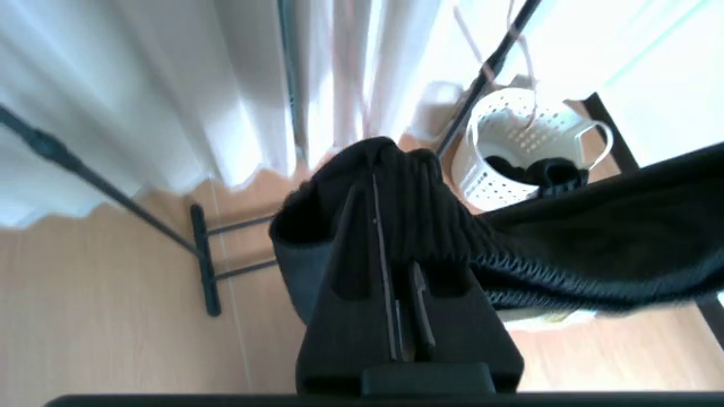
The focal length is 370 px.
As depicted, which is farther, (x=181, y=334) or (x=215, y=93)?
(x=181, y=334)

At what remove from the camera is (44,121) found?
0.883 meters

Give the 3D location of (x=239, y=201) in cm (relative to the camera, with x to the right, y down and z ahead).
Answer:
(-44.9, -0.6, 137.6)

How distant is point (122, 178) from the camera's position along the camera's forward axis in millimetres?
1220

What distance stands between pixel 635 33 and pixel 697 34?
0.174 meters

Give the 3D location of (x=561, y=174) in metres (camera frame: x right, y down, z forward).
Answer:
(0.634, -0.090, 1.156)

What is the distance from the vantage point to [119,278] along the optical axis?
4.077 ft

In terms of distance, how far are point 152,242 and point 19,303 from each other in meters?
0.431

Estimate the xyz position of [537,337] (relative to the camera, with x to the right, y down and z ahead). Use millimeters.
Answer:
(623, 470, 1283)

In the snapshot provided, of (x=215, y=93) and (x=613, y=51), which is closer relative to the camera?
(x=215, y=93)

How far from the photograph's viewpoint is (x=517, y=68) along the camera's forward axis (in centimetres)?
121.0

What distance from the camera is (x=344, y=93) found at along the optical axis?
1.095 metres

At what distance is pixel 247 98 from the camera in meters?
1.031

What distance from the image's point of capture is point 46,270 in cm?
123.4

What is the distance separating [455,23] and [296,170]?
74.9 cm

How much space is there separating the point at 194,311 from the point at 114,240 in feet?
1.285

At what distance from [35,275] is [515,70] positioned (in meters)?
1.743

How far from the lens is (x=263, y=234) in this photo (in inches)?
52.43

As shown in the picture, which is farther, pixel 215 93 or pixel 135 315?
pixel 135 315

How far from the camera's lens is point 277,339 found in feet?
4.003

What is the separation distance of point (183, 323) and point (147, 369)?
0.163 meters
